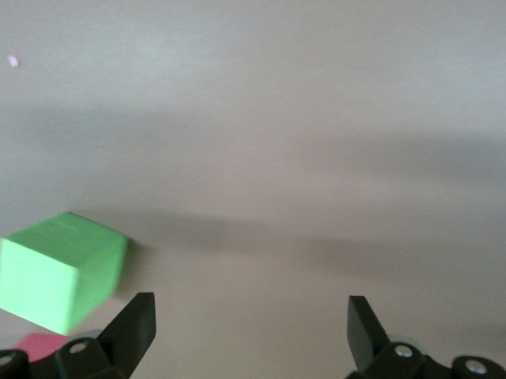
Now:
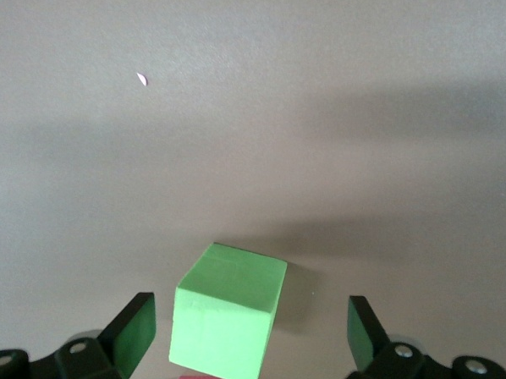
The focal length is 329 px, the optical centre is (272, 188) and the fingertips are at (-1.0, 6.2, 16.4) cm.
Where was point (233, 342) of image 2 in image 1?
[46, 290]
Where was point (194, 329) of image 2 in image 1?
[15, 277]
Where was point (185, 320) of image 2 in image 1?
[10, 268]
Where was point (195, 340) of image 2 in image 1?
[16, 287]
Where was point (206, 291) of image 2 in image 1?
[29, 244]
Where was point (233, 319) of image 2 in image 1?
[47, 270]
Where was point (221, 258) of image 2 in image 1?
[64, 224]
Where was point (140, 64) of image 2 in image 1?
[14, 48]
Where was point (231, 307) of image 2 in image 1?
[46, 260]
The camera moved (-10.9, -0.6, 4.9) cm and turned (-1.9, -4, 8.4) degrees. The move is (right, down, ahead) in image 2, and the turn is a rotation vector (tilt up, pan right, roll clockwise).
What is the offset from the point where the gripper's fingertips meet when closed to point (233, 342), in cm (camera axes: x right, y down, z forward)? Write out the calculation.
In image 1: (46, 290)
Lens distortion: small
With the camera's turn undone = (46, 290) rotated by (1.9, 4, -8.4) degrees = (96, 303)
Parallax in x = 96 - 233 = -137 px
Pixels from centre = 96 - 272 = -176 px
Depth = (focal length * move right - pixels from centre * move ahead) / parallax = (329 * (-10.9) - (-176) * 4.9) / (-137) = (-3586.1 - (-862.4)) / (-137) = -2723.7 / (-137) = 19.9 cm
Right of the camera = (x - centre x) * depth / focal length = (233 - 272) * 19.9 / 329 = -2.4 cm
Down from the camera = (y - centre y) * depth / focal length = (342 - 188) * 19.9 / 329 = 9.3 cm
From the fingertips = (right, down, depth) - fingertips = (-2.4, 9.3, 19.9) - (-1.0, 6.2, 16.4) = (-1.4, 3.1, 3.5) cm
Is that point where the fingertips would close? no
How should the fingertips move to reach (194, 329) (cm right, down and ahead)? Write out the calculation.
In image 1: (15, 277)
Lens distortion: small
With the camera's turn undone = (15, 277) rotated by (1.9, 4, -8.4) degrees = (66, 294)
Parallax in x = 66 - 194 = -128 px
Pixels from centre = 66 - 272 = -206 px
Depth = (focal length * move right - pixels from centre * move ahead) / parallax = (329 * (-10.9) - (-206) * 4.9) / (-128) = (-3586.1 - (-1009.4)) / (-128) = -2576.7 / (-128) = 20.1 cm
Right of the camera ~ -4.9 cm
Down from the camera ~ 8.8 cm
From the fingertips = (right, down, depth) - fingertips = (-4.9, 8.8, 20.1) - (-1.0, 6.2, 16.4) = (-3.9, 2.6, 3.7) cm
Is that point where the fingertips would close? no
